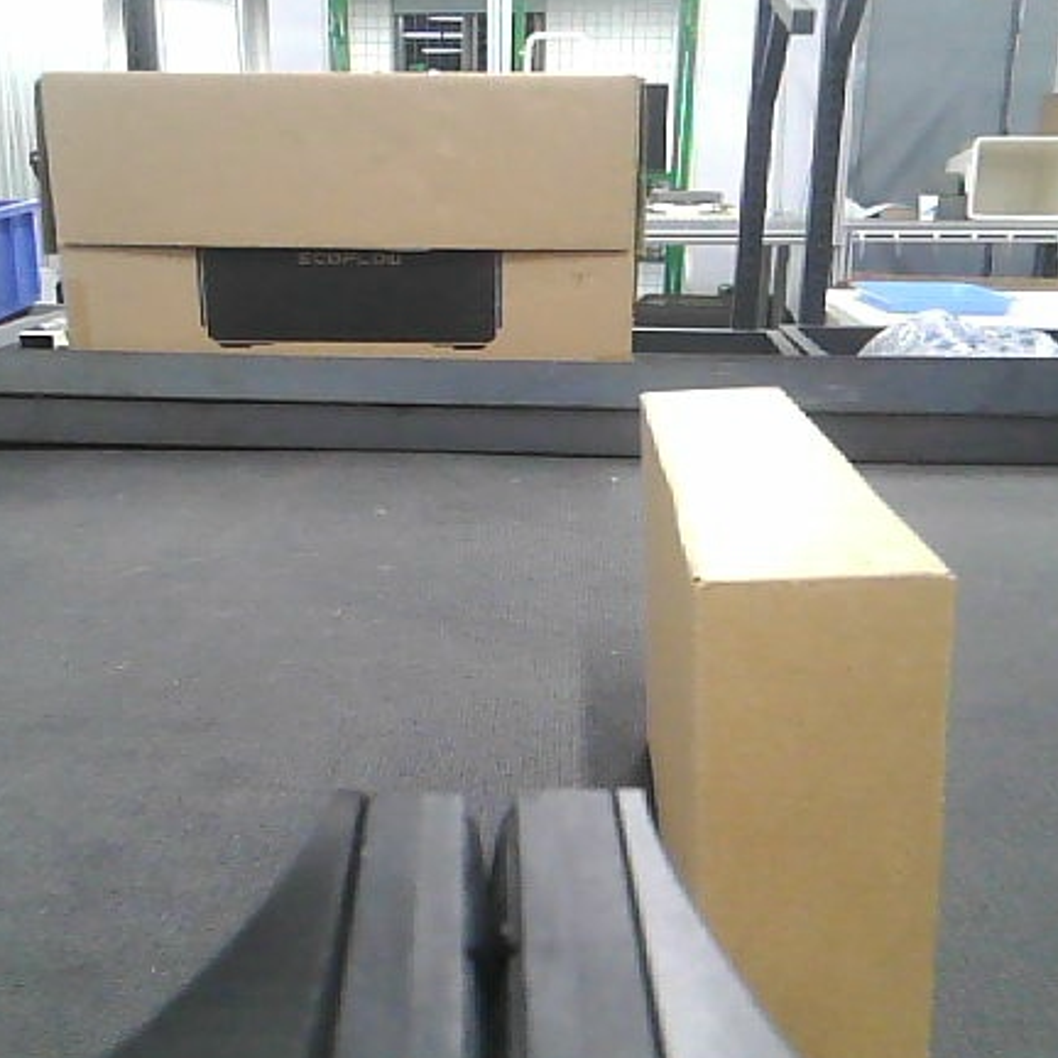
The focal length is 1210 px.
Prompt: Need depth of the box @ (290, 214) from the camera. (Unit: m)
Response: 0.944 m

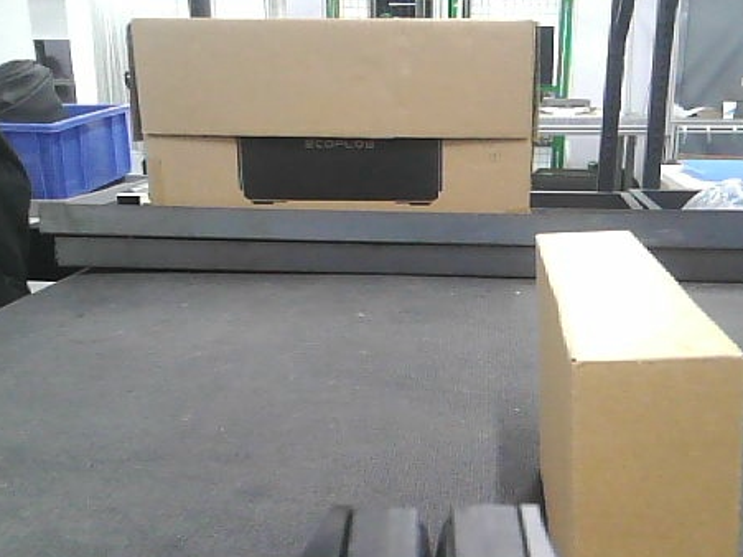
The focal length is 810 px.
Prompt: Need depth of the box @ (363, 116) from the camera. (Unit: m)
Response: 0.943 m

